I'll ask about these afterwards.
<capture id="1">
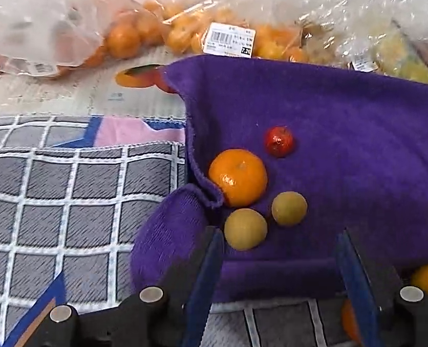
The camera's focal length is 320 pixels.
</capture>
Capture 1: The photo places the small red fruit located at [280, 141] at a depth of 0.246 m.
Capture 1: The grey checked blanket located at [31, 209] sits 0.212 m from the camera.
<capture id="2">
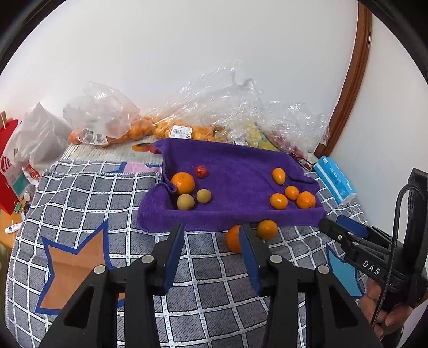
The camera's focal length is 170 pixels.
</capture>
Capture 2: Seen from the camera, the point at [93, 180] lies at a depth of 0.249 m.
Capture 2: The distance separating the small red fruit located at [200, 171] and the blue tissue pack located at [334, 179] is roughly 0.392 m.
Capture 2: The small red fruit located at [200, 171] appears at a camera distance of 0.316 m.
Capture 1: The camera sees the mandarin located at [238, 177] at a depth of 0.208 m.
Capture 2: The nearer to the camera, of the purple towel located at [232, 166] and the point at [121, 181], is the point at [121, 181].
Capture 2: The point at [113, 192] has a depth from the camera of 0.251 m.
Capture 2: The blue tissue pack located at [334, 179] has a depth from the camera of 0.386 m.
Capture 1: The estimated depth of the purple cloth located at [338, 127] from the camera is 0.285 m.
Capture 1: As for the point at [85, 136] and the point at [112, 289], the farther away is the point at [85, 136].
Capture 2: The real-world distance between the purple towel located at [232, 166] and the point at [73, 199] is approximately 0.344 m.
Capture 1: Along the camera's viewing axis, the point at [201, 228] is 0.181 m out.
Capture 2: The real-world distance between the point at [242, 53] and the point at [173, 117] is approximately 0.283 m.
